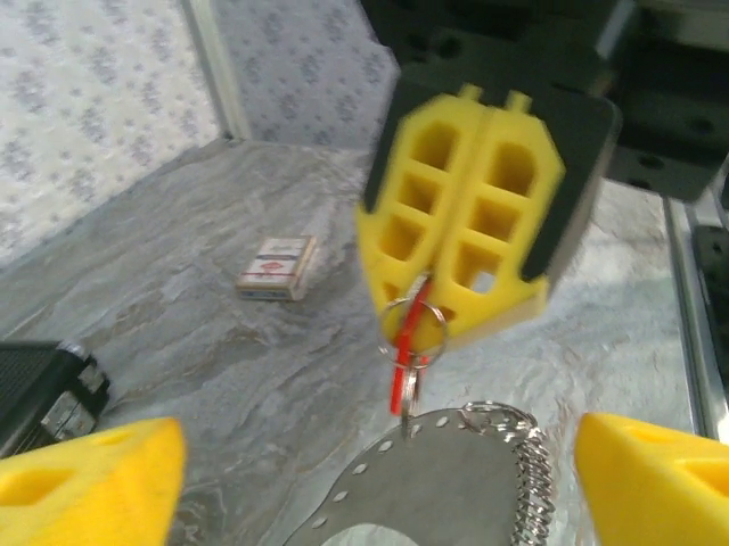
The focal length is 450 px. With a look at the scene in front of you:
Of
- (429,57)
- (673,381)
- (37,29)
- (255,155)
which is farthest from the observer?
(255,155)

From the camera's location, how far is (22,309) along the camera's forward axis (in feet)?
1.552

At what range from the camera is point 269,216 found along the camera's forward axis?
568mm

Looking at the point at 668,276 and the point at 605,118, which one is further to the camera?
the point at 668,276

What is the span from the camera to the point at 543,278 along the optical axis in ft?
0.317

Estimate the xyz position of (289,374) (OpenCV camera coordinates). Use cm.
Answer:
(-6.6, 8.3, 36.6)

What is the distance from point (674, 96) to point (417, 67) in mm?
61

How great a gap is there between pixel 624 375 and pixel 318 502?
23.8 cm

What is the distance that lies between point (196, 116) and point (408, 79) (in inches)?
31.65

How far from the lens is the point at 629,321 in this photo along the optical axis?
370 mm

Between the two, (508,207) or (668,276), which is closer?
(508,207)

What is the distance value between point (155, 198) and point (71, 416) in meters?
0.407

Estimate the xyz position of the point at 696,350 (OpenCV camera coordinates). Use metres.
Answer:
(0.252, 0.060, 0.341)

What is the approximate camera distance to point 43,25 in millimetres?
556

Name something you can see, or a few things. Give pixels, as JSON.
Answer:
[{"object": "small split ring", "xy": [412, 330]}, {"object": "pale keyring fob", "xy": [410, 389]}]

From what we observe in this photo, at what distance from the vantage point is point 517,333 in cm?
37.3

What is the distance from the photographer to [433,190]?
0.109 meters

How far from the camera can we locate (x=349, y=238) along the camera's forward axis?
1.676 feet
